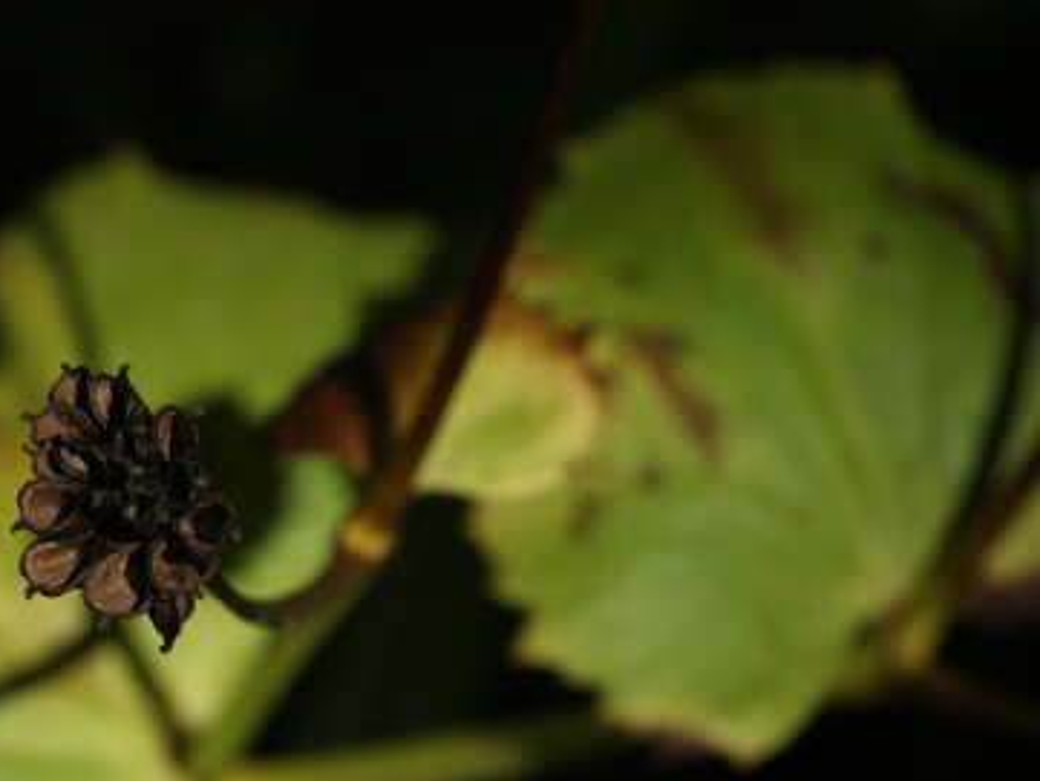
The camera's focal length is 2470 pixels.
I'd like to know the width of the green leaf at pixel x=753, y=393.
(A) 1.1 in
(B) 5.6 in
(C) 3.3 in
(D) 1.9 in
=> A
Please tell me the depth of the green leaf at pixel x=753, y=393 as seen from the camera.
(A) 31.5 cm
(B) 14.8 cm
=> B
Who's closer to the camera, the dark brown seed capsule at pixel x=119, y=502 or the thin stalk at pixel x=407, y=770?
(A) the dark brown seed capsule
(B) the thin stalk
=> A
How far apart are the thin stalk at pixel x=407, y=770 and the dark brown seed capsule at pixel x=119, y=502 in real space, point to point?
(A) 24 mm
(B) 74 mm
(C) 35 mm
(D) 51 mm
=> D
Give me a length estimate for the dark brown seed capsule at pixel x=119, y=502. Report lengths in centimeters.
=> 1.3 cm
